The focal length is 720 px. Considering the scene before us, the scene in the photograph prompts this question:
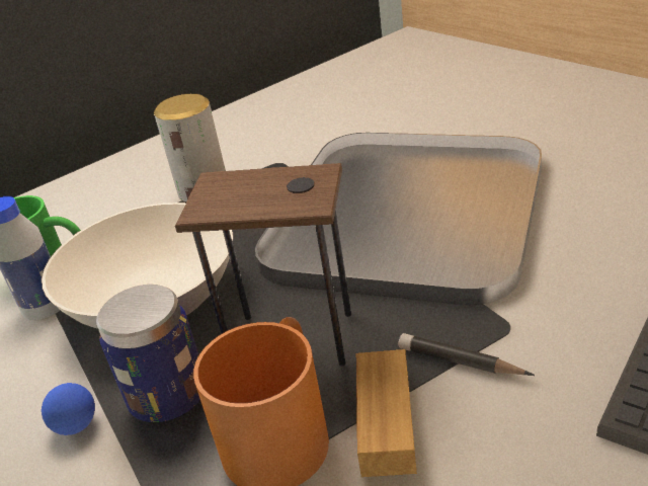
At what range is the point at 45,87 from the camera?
105.9 centimetres

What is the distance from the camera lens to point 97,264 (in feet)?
2.52

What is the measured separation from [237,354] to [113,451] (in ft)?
0.45

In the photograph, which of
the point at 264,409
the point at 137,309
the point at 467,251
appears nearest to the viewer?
the point at 264,409

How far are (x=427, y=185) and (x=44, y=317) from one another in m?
0.45

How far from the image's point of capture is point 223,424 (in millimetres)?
501

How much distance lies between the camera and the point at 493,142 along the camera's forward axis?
2.975ft

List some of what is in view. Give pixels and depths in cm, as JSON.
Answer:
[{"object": "marker", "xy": [459, 355], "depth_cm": 60.7}, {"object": "tray", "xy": [418, 218], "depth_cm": 80.4}, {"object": "coin", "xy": [301, 185], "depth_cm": 57.7}, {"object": "ball", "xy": [68, 409], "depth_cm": 58.8}]

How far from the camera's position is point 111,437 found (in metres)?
0.60

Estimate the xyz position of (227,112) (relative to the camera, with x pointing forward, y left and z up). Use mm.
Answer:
(1133, 151, 204)

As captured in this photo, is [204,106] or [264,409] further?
[204,106]

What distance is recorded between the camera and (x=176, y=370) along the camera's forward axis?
58.0 centimetres

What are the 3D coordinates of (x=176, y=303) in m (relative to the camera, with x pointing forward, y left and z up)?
(0.577, 0.117, -0.048)

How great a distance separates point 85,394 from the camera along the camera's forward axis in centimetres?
60.2

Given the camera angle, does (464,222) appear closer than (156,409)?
No

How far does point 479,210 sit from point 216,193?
0.34 meters

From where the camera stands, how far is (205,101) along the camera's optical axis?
855 mm

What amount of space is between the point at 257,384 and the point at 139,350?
9.7 cm
